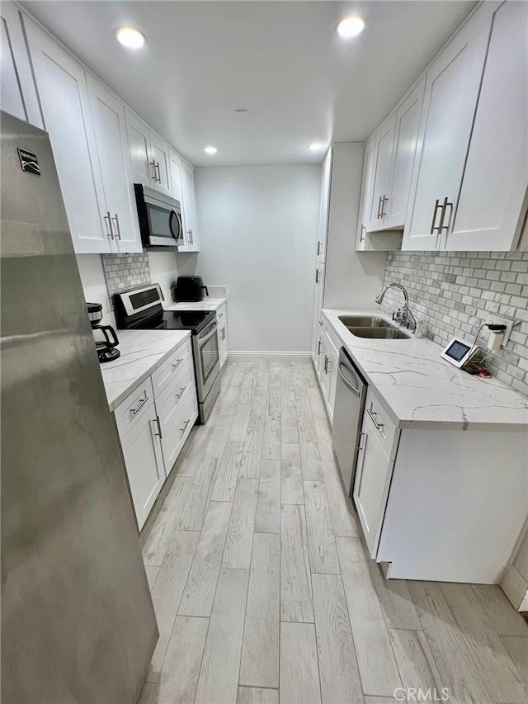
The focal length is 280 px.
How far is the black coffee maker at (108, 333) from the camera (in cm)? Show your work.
Endpoints: (97, 303), (110, 361)
True span ≈ 34.5 cm
Apparent span = √((110 − 97)² + (361 − 303)²) = 59 px
Distance = focal length × true span ÷ apparent span = 280 × 34.5 ÷ 59 = 163.7 cm
